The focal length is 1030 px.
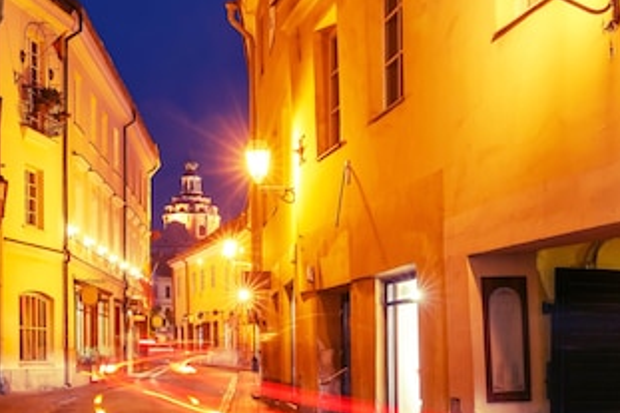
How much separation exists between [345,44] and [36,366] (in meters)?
15.8

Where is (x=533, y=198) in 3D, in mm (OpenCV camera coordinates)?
(1965, -66, 9411)

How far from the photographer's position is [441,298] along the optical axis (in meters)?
11.4

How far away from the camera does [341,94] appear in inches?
606

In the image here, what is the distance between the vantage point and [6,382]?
24.6 metres

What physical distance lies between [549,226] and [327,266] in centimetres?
724

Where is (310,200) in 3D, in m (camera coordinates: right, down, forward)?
(-0.01, -0.10, 17.27)

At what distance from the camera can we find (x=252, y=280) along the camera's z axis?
23070mm

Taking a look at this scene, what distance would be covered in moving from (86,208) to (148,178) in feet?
72.0

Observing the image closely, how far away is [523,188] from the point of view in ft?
31.6

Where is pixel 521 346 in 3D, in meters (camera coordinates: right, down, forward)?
(2.10, 1.40, 10.56)

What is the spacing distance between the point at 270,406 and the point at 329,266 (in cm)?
589

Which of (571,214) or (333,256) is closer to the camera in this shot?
(571,214)

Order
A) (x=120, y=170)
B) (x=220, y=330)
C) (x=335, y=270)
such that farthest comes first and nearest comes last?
(x=220, y=330), (x=120, y=170), (x=335, y=270)

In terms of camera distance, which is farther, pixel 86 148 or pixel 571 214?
pixel 86 148

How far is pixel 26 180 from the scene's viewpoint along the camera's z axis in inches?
1074

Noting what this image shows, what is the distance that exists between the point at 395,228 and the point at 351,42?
3.08 meters

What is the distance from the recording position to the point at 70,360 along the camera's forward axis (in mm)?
29868

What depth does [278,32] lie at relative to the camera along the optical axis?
19.5m

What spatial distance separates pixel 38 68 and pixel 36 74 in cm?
29

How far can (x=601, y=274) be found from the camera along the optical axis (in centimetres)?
1074

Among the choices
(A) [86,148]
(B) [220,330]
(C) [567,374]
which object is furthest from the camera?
(B) [220,330]

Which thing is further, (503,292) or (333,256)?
(333,256)
